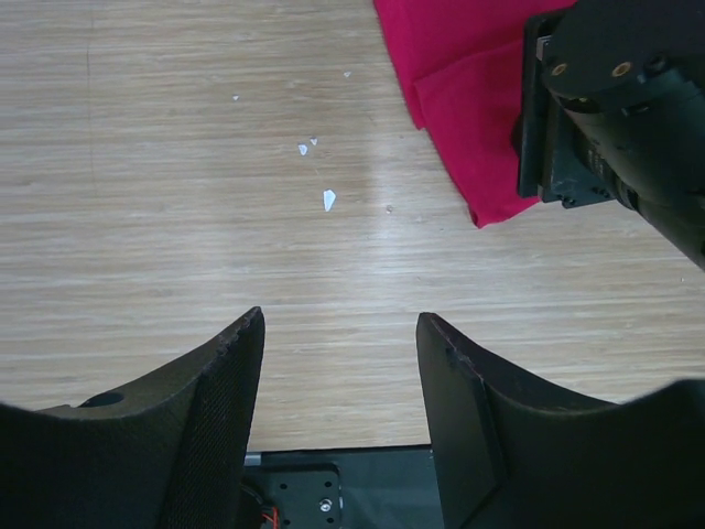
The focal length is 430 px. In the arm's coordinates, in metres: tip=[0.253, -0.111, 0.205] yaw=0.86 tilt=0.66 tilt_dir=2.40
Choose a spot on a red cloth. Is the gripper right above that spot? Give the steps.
Red cloth: at (454, 49)
Where the gripper would land: (339, 235)
Offset right in the image: about 0.082 m
Offset up in the image: about 0.135 m
Image right, in the arm's axes = (cos(yaw), sin(yaw)) = (cos(0.86), sin(0.86)) = (0.652, 0.758)
Image up, in the arm's axes = (-sin(yaw), cos(yaw)) = (-0.758, 0.652)
Move = offset right * image right + offset up * image up = 0.082 * (0.652, 0.758) + 0.135 * (-0.758, 0.652) = (-0.049, 0.150) m
New position = tip + move = (0.253, -0.111) + (-0.049, 0.150) = (0.204, 0.039) m
Distance to move = sqrt((-0.049)^2 + 0.150^2) = 0.158 m
Lined up (within 0.02 m)? 0.158 >= 0.02, so no
